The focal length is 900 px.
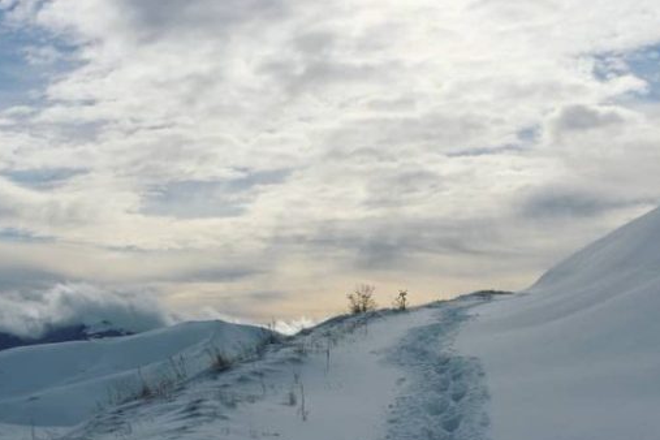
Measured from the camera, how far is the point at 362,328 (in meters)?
17.2

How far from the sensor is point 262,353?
49.0 feet

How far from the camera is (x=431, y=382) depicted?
1092 cm

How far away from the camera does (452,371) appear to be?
1132 cm

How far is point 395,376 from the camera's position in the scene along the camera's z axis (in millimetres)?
11698

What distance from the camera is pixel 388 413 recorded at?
9.53 meters

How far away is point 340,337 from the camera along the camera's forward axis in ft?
51.9

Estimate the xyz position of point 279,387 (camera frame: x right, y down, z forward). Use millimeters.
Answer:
(-601, 2060, 11161)

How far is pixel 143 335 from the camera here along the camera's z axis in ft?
254

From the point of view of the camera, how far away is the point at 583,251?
2298cm
